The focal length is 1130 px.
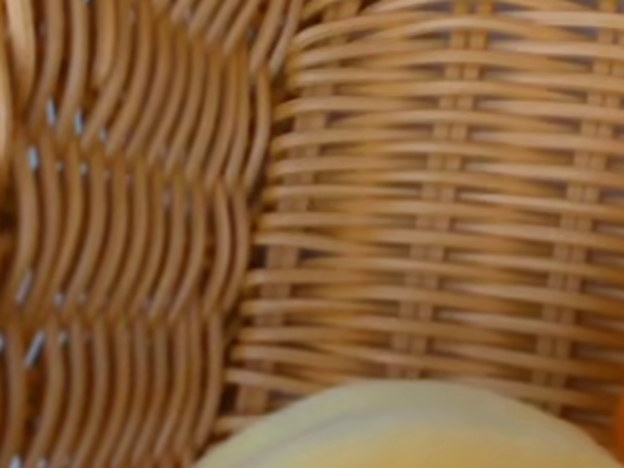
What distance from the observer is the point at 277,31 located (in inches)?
8.09

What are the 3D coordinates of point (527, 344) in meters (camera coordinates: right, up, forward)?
(0.039, -0.020, 0.201)

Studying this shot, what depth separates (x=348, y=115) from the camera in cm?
20.5

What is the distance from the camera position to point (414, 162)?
204 mm

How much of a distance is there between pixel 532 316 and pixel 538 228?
0.052 ft

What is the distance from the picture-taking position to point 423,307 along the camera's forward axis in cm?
20.2

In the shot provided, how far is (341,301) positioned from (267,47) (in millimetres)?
47

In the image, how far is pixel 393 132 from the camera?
20.4cm

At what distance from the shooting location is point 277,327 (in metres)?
0.205

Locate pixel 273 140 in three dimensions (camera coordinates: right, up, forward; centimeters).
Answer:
(-0.7, 1.7, 20.6)

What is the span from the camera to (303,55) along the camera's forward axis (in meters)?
0.206

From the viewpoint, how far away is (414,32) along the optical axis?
20.2 cm

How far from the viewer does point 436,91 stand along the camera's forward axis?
0.202 meters

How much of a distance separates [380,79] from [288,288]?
4.1 cm

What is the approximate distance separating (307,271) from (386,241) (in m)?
0.015

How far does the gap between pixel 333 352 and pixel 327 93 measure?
47 millimetres

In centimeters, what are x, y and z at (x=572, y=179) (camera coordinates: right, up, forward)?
(4.6, 1.0, 20.0)

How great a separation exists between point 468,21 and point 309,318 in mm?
60
